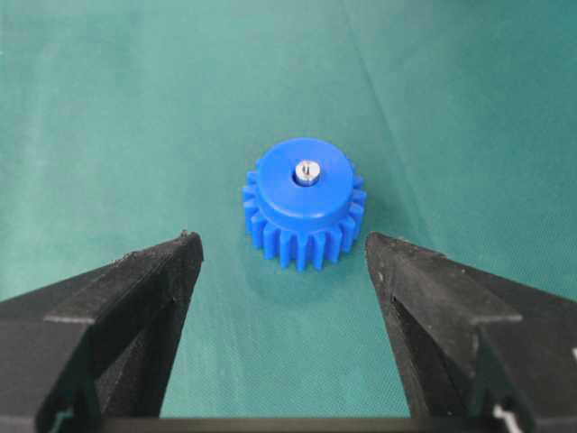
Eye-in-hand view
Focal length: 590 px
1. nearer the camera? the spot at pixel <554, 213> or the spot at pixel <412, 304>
the spot at pixel <412, 304>
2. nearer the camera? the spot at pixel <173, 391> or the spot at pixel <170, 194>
the spot at pixel <173, 391>
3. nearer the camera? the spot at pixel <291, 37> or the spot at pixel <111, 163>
the spot at pixel <111, 163>
